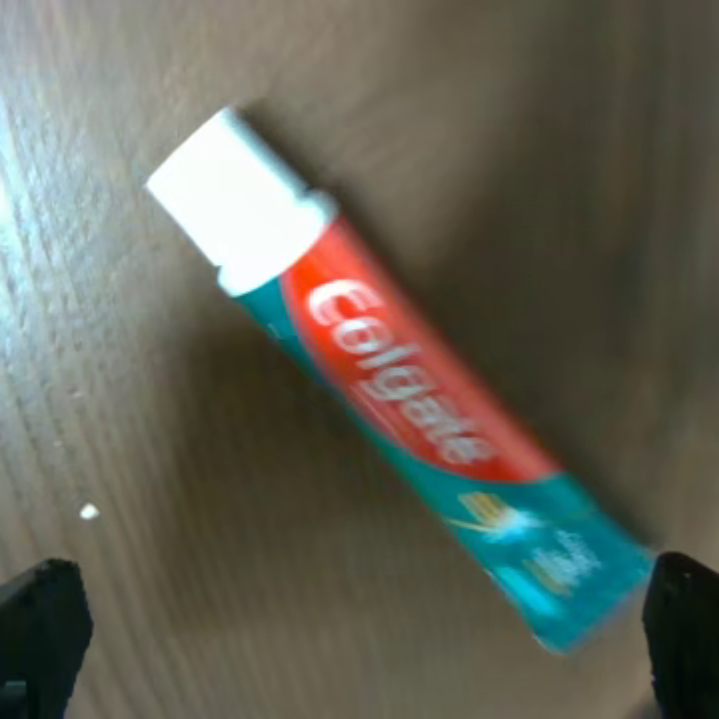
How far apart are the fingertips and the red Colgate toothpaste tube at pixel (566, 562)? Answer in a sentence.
The distance separating the red Colgate toothpaste tube from the fingertips is 7.8cm.
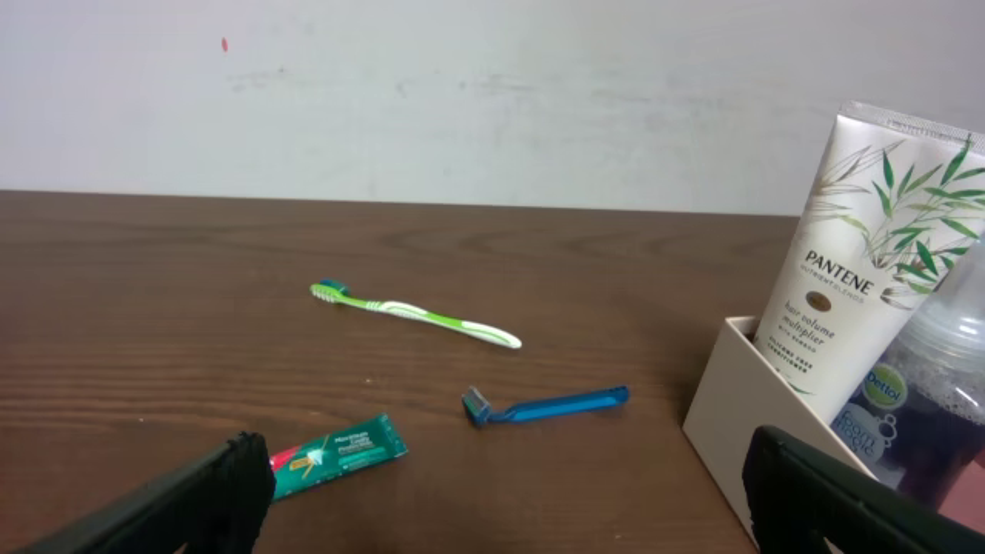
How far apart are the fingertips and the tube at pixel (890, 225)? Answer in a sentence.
The distance separating the tube at pixel (890, 225) from the fingertips is 21.3cm.
